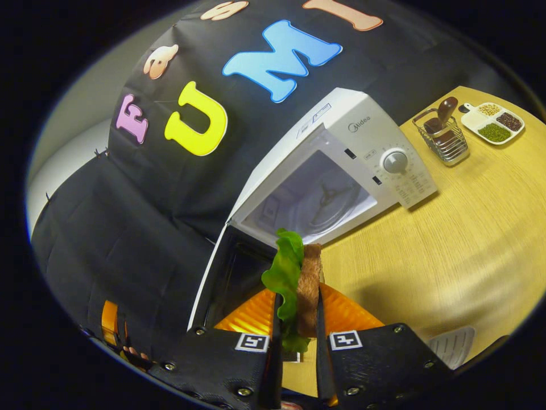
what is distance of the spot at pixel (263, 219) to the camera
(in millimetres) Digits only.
455
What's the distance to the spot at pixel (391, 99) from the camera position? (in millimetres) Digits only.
401
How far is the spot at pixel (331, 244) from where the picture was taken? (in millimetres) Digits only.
413
